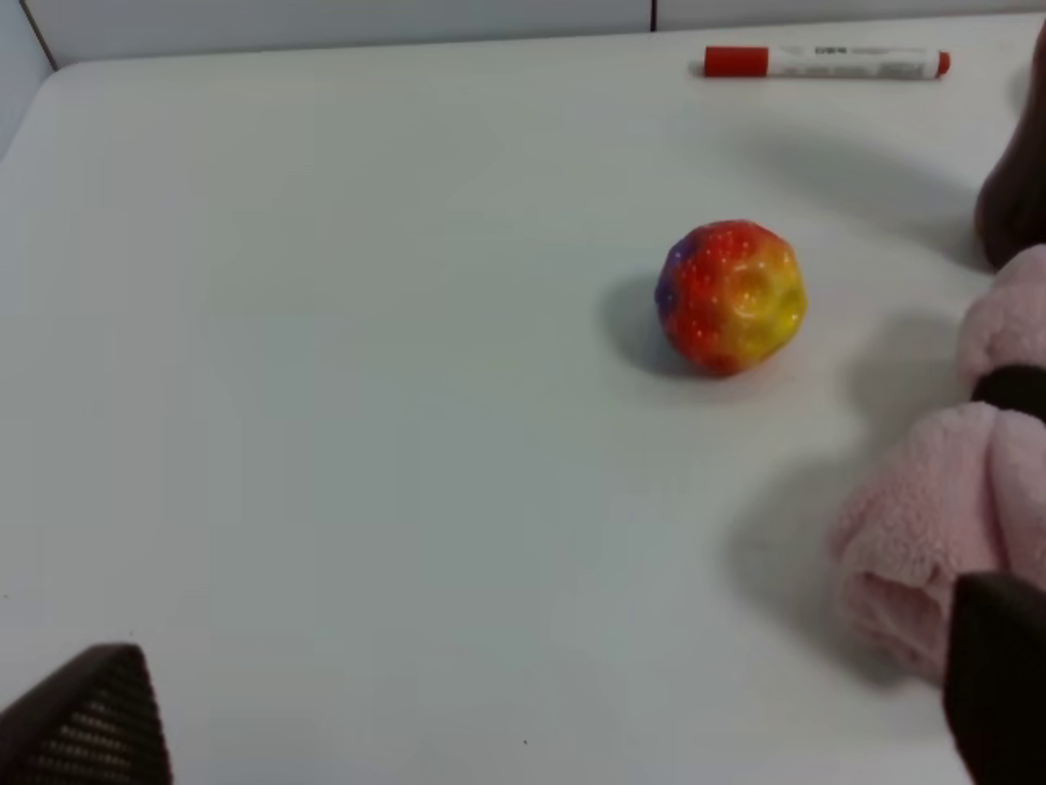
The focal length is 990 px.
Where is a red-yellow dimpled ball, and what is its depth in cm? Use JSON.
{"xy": [731, 298], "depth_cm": 42.9}
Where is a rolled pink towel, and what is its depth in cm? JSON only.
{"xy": [940, 530], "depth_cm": 34.5}
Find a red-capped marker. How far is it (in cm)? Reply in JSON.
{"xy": [826, 62], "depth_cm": 61.3}
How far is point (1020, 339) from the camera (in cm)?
39.6
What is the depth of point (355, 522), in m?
0.42
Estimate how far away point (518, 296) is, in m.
0.51
